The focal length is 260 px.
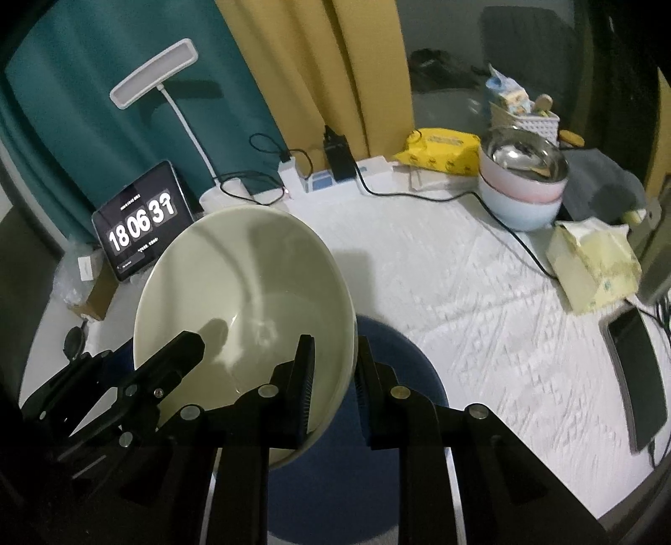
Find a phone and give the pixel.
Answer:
(637, 369)

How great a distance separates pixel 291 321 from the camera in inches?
5.91

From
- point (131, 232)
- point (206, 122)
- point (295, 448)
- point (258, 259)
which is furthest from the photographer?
point (131, 232)

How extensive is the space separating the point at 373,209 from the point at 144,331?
33.7 cm

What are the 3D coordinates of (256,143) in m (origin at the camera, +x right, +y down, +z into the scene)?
(-0.149, -0.250, 0.436)

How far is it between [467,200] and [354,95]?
24.4cm

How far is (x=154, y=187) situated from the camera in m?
0.405

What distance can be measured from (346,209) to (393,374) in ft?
1.102

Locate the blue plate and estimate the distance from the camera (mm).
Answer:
(402,352), 154 mm

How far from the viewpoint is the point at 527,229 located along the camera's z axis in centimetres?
24.1

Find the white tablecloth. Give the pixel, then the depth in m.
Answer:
[482,293], 0.241 m

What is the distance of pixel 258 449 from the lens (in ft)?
0.172

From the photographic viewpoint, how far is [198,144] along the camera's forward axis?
0.355 meters

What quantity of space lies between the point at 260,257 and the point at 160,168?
443 mm

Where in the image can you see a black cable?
(515, 234)

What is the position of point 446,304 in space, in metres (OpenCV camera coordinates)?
(0.117, 0.033, 0.247)

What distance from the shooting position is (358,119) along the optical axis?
38.1cm

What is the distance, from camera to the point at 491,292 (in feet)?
0.778

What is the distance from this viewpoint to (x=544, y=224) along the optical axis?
0.227 metres

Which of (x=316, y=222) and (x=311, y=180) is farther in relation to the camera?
(x=311, y=180)

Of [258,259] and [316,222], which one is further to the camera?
[316,222]

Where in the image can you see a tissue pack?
(591,260)
